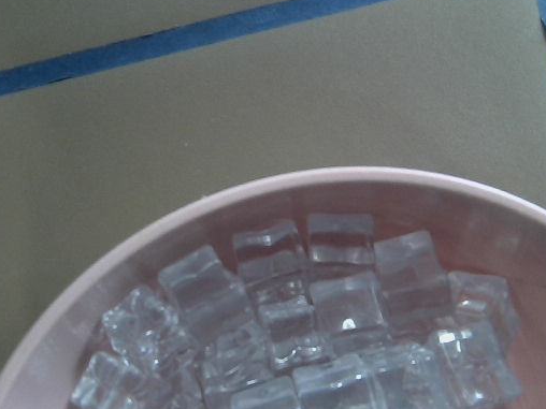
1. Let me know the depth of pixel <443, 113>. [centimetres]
21.7cm
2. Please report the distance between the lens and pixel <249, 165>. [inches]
8.4in
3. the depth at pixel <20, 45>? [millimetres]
206mm
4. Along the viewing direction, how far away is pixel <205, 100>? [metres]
0.211m
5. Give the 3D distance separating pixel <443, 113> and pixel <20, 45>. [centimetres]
18.1cm
